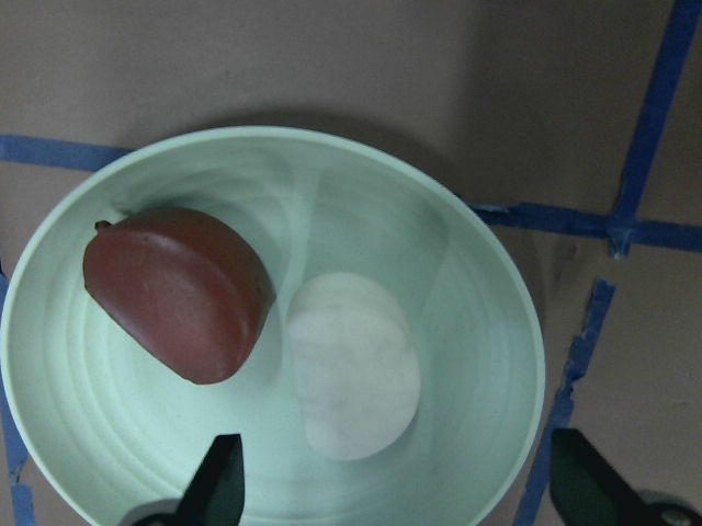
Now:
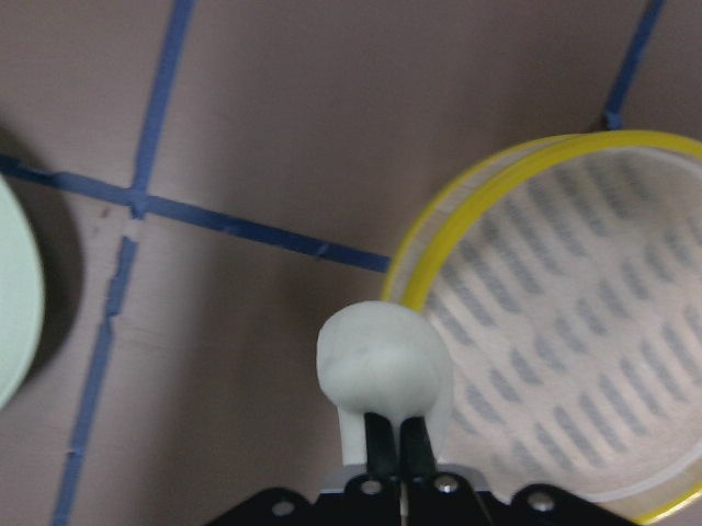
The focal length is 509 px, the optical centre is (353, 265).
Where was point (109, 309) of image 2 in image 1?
[571, 372]
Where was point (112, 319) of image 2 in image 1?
[574, 384]
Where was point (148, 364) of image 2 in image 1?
[613, 431]
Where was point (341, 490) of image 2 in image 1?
on the gripper
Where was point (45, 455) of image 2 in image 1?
out of view
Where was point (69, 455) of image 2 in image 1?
out of view
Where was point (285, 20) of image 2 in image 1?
out of view
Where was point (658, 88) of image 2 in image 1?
out of view
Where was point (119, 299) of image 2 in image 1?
[582, 359]
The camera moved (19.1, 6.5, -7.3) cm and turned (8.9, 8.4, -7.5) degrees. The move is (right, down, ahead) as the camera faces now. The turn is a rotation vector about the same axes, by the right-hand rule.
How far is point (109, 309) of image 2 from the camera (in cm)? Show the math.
Same point in image 1: (571, 372)
Lens distortion: small
With the camera's turn undone = (571, 372) rotated by (-8.9, -8.4, 7.5) degrees = (475, 474)
Parallax in x = 475 - 109 = 366 px
Pixels from centre = 475 - 353 = 122 px
Depth = (focal length · move right - pixels from centre · move ahead) / parallax = (509 · 19.1 - 122 · (-7.3)) / 366 = (9721.9 - (-890.6)) / 366 = 10612.5 / 366 = 29.0 cm
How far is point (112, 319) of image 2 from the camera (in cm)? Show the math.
Same point in image 1: (574, 384)
Lens distortion: small
With the camera's turn undone = (574, 384) rotated by (-8.9, -8.4, 7.5) degrees = (477, 487)
Parallax in x = 477 - 112 = 365 px
Pixels from centre = 477 - 353 = 124 px
Depth = (focal length · move right - pixels from centre · move ahead) / parallax = (509 · 19.1 - 124 · (-7.3)) / 365 = (9721.9 - (-905.2)) / 365 = 10627.1 / 365 = 29.1 cm
